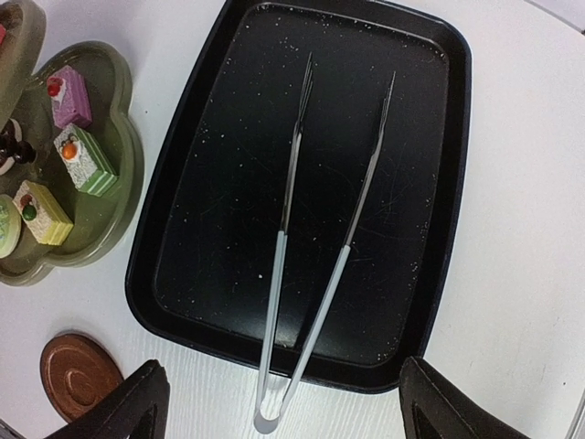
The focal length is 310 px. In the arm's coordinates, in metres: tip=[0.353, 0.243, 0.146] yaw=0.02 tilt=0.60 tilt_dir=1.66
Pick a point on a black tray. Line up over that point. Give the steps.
Black tray: pixel (197, 281)
Going straight down, the gripper lands at: (294, 312)
Offset right in the picture ~ -0.078 m
Offset up in the picture ~ 0.025 m
Picture right, in the arm's axes = (cos(yaw), sin(yaw)) = (cos(0.02), sin(0.02)) = (1.000, 0.020)
Picture up, in the arm's axes = (-sin(yaw), cos(yaw)) = (-0.020, 1.000)
Move = offset right * picture right + offset up * picture up = -0.078 * (1.000, 0.020) + 0.025 * (-0.020, 1.000) = (-0.079, 0.023) m
Goal = tip + move = (0.353, 0.243) + (-0.079, 0.023) = (0.274, 0.266) m
Distance to move = sqrt((-0.079)**2 + 0.023**2) = 0.082 m
Lined up before moving (within 0.02 m)? 0.082 >= 0.02, so no
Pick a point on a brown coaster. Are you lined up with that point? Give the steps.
Brown coaster: pixel (79, 374)
Going straight down, the gripper lands at: (294, 312)
Offset right in the picture ~ -0.210 m
Offset up in the picture ~ -0.075 m
Picture right, in the arm's axes = (cos(yaw), sin(yaw)) = (cos(0.02), sin(0.02)) = (1.000, 0.020)
Picture up, in the arm's axes = (-sin(yaw), cos(yaw)) = (-0.020, 1.000)
Move = offset right * picture right + offset up * picture up = -0.210 * (1.000, 0.020) + (-0.075) * (-0.020, 1.000) = (-0.208, -0.079) m
Goal = tip + move = (0.353, 0.243) + (-0.208, -0.079) = (0.145, 0.164) m
Distance to move = sqrt((-0.208)**2 + (-0.079)**2) = 0.222 m
Lined up (within 0.02 m)? 0.222 >= 0.02, so no
